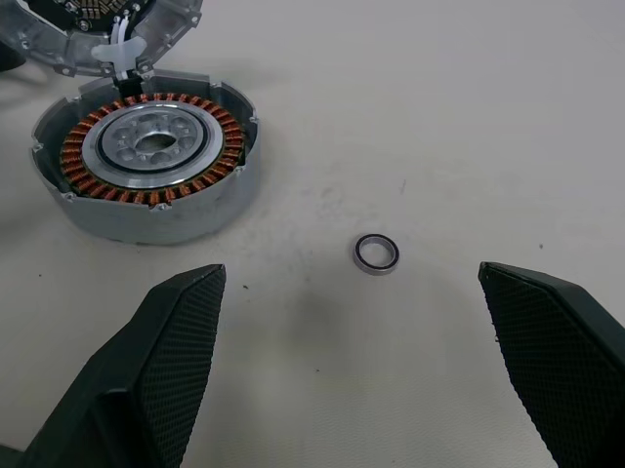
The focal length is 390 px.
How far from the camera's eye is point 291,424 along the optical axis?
0.124 m

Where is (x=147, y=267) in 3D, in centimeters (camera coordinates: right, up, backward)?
(-6.9, -1.3, -16.4)

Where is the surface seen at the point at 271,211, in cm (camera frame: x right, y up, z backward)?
(-1.8, 1.2, -18.3)

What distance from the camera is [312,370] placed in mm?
135

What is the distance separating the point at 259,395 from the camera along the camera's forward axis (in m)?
0.129

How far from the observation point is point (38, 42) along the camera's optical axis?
0.160m

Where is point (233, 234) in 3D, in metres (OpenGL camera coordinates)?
(-0.034, 0.001, -0.175)

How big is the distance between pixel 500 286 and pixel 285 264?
3.61 inches

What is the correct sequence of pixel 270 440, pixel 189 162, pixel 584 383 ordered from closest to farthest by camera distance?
pixel 584 383
pixel 270 440
pixel 189 162

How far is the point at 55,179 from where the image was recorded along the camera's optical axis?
159mm

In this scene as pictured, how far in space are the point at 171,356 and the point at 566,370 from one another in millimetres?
70

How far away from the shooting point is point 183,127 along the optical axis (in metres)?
0.179

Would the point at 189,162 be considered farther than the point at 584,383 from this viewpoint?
Yes

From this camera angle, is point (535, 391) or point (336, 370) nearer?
point (535, 391)

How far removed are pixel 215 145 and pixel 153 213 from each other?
45 mm

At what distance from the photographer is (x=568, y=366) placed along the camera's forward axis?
0.221ft

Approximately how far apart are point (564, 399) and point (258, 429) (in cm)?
8.8

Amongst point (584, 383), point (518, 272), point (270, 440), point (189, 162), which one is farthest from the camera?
point (189, 162)

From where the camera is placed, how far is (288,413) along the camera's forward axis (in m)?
0.126

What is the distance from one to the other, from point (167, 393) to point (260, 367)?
0.072 metres

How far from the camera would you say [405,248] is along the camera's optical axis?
173mm

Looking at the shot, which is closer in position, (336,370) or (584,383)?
(584,383)

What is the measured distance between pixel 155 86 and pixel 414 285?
0.161 meters
